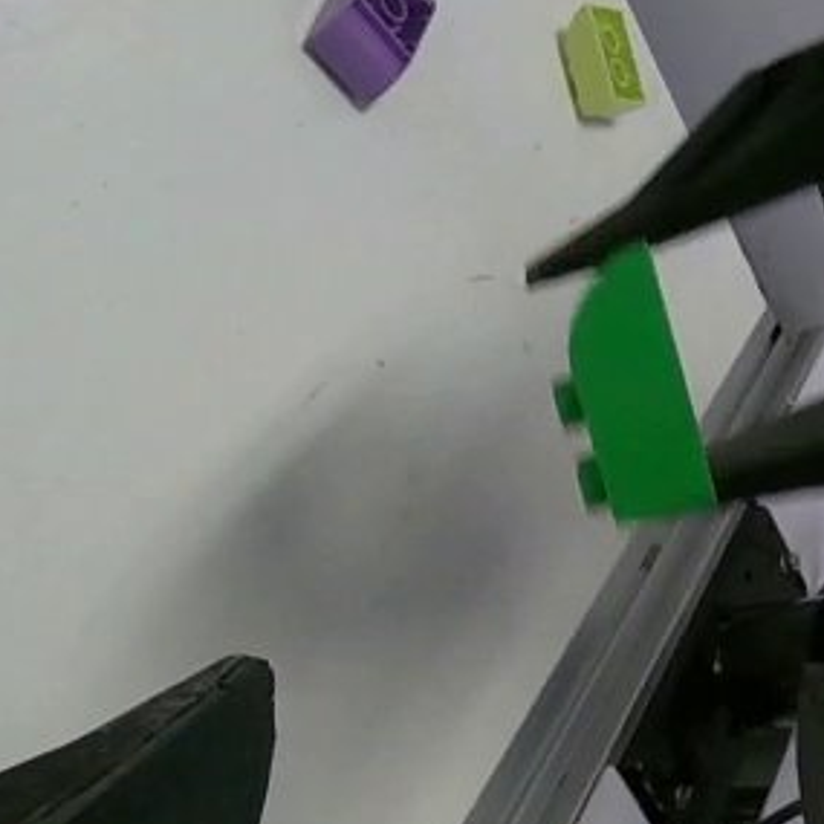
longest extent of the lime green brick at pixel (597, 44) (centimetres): 5.3
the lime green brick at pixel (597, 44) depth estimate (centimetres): 54.2
